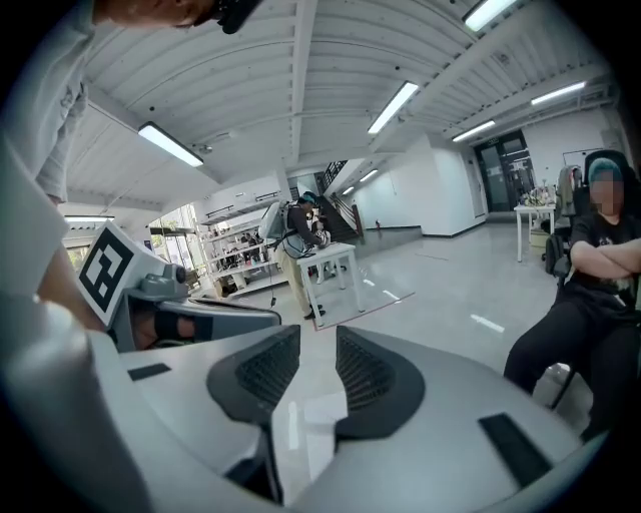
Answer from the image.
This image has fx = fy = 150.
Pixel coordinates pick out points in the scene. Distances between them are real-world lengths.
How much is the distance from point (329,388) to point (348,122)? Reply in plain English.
It's about 3.77 metres.

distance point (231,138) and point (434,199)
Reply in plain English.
Roughly 4.76 metres.

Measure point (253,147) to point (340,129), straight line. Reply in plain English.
About 1.75 metres, straight-line.

